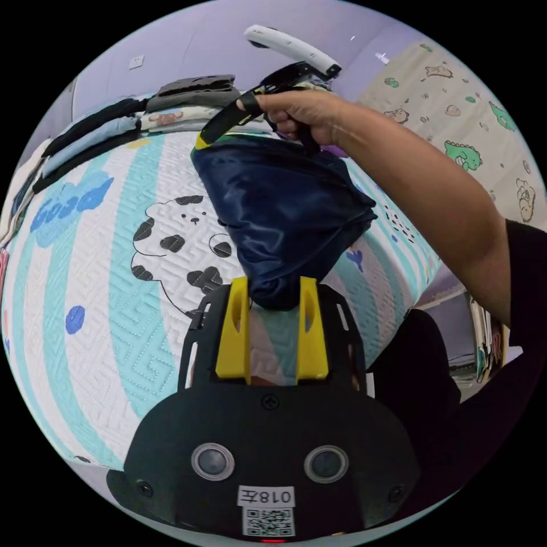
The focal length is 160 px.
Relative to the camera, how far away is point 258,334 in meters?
0.133

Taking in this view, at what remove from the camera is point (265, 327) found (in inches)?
5.42
